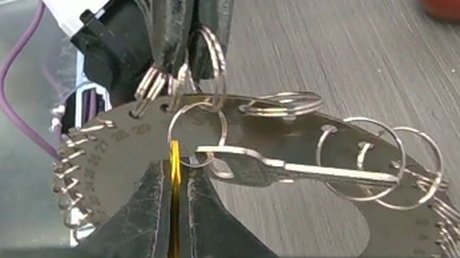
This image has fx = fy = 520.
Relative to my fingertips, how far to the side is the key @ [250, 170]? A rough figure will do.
2 cm right

